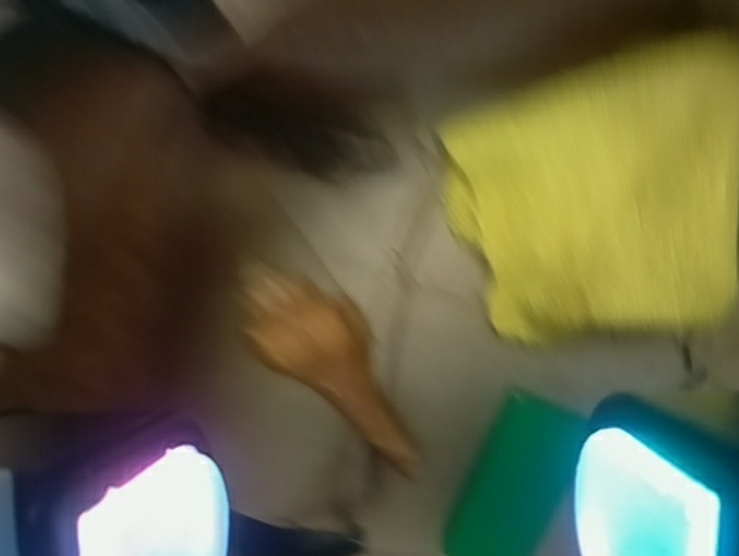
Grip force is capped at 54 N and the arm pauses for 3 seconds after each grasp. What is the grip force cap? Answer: 54 N
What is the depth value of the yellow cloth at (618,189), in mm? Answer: 119
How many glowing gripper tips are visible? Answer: Two glowing tips
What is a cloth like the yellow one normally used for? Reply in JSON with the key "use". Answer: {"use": "wiping and cleaning surfaces"}
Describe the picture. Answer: A blurry view over a pale tiled floor shows a person's hand, a crumpled piece of fabric, a flat-sided coloured object and two brightly glowing gripper tips.
